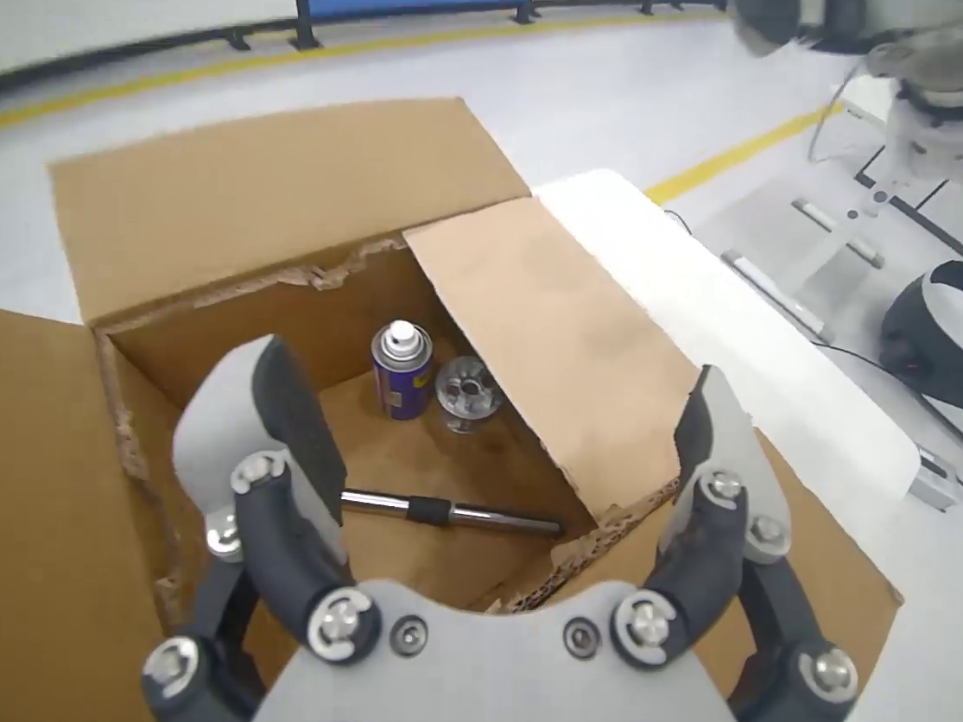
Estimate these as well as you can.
Operator: What camera-frame translation would place the can at (403, 374) exactly where the rod at (451, 512) is (left/right, up/down, forward/back)?
Robot: right: 3.2 centimetres, then down: 10.9 centimetres, then forward: 2.0 centimetres
Operator: For grasp planning: is the width of the can at (403, 374) more than 6.2 centimetres? Return a boolean.
Robot: false
